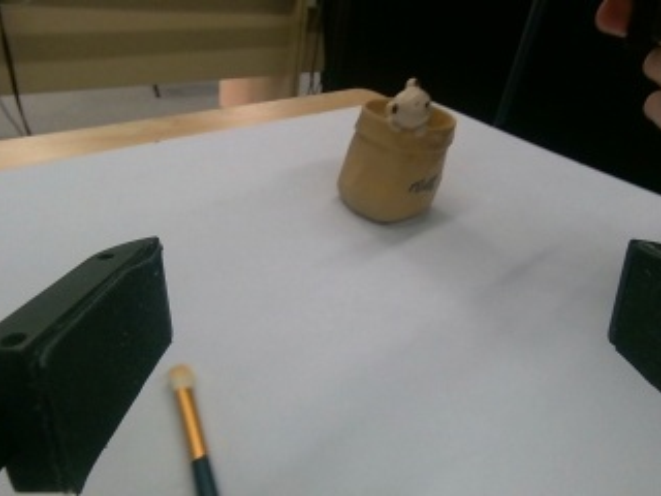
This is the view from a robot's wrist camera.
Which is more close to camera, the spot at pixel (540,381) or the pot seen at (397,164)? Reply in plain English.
Between the pot seen at (397,164) and the spot at pixel (540,381), the nearer to the camera turns out to be the spot at pixel (540,381).
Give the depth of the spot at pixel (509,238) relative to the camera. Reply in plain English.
Relative to the camera, the spot at pixel (509,238) sits at a depth of 35.6 centimeters.
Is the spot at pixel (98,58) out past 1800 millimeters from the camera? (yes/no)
No.
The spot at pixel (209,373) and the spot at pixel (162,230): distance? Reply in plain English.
A straight line from the spot at pixel (209,373) to the spot at pixel (162,230) would be 12.4 centimeters long.
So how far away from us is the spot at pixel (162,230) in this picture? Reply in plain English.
From the lens, the spot at pixel (162,230) is about 30.0 centimeters away.
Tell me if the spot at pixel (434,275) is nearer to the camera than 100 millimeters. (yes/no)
No.
